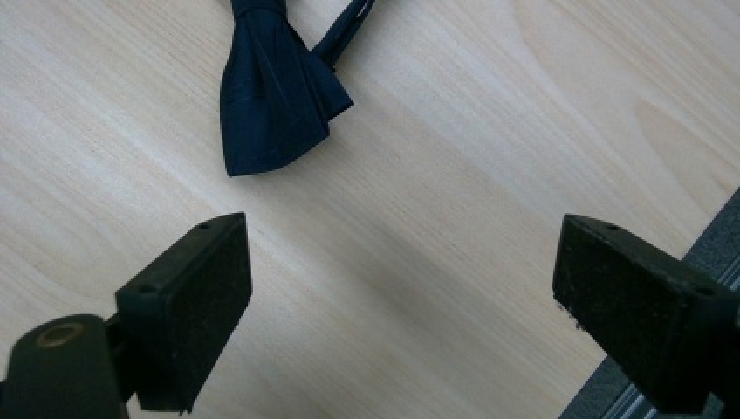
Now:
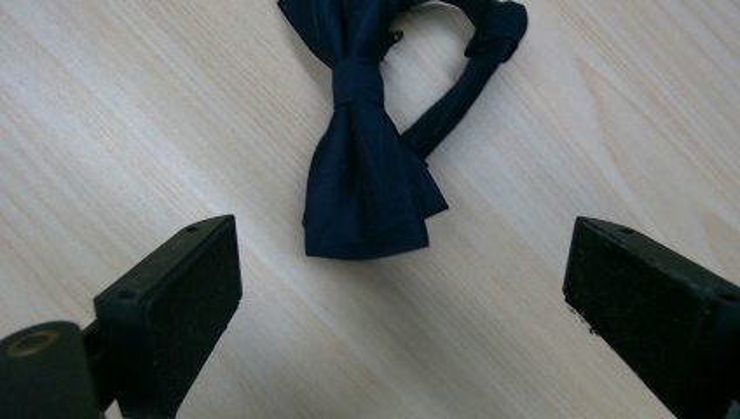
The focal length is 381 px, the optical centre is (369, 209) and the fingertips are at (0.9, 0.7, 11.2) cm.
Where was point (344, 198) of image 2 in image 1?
[254, 112]
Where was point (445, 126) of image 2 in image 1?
[347, 29]
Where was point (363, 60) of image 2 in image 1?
out of view
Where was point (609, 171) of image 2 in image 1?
[532, 68]
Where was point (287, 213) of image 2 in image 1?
[210, 141]
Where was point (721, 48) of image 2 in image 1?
out of view
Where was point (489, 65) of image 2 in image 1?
out of view
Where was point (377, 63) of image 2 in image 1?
out of view
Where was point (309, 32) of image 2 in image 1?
out of view
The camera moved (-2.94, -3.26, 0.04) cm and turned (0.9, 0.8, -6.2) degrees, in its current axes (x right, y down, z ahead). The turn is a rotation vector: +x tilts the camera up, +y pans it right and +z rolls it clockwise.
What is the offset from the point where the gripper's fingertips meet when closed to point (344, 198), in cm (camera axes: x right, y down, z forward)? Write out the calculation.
Match in image 1: (254, 112)
Lens distortion: small
Without the rotation = (254, 112) rotated by (-0.9, -0.8, 6.2) degrees = (260, 106)
Disparity in y = 106 − 198 = -92 px
Pixels from centre = 106 − 209 = -103 px
Depth = (focal length × move down − pixels from centre × move ahead) ÷ disparity = (381 × (-3.26) − (-103) × 0.04) ÷ (-92) = (-1242.06 − (-4.12)) ÷ (-92) = -1237.94 ÷ (-92) = 13.5 cm
Right of the camera = (x − centre x) × depth ÷ focal length = (344 − 369) × 13.5 ÷ 381 = -0.9 cm
Down from the camera = (y − centre y) × depth ÷ focal length = (198 − 209) × 13.5 ÷ 381 = -0.4 cm
Offset = (right, down, depth) − fingertips = (-0.9, -0.4, 13.5) − (0.9, 0.7, 11.2) = (-1.8, -1.1, 2.3) cm
Would the fingertips close on that exact spot? no
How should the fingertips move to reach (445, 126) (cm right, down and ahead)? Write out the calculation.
Match in image 1: (347, 29)
Lens distortion: small
Without the rotation = (347, 29) rotated by (-0.9, -0.8, 6.2) degrees = (361, 35)
Disparity in y = 35 − 126 = -91 px
Pixels from centre = 35 − 209 = -174 px
Depth = (focal length × move down − pixels from centre × move ahead) ÷ disparity = (381 × (-3.26) − (-174) × 0.04) ÷ (-91) = (-1242.06 − (-6.96)) ÷ (-91) = -1235.1 ÷ (-91) = 13.6 cm
Right of the camera = (x − centre x) × depth ÷ focal length = (445 − 369) × 13.6 ÷ 381 = 2.7 cm
Down from the camera = (y − centre y) × depth ÷ focal length = (126 − 209) × 13.6 ÷ 381 = -3.0 cm
Offset = (right, down, depth) − fingertips = (2.7, -3.0, 13.6) − (0.9, 0.7, 11.2) = (1.8, -3.7, 2.4) cm
Would the fingertips close on that exact spot? no
